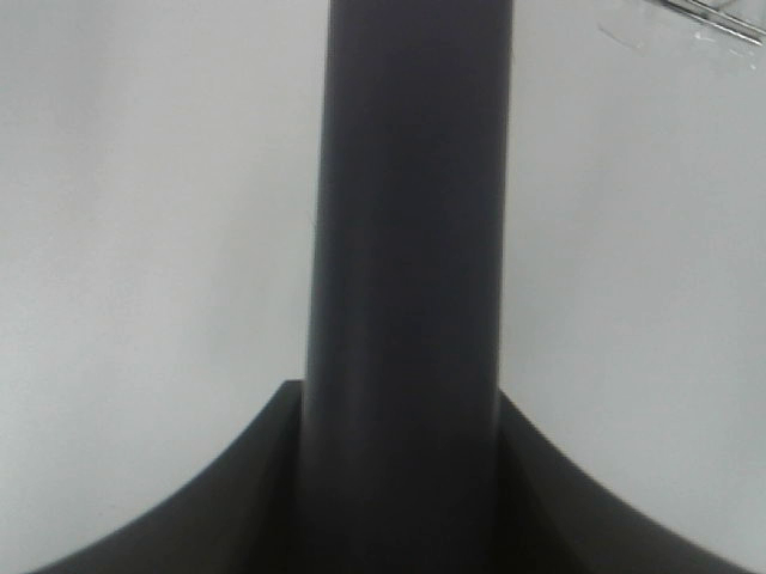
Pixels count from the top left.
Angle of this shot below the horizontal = 74 degrees
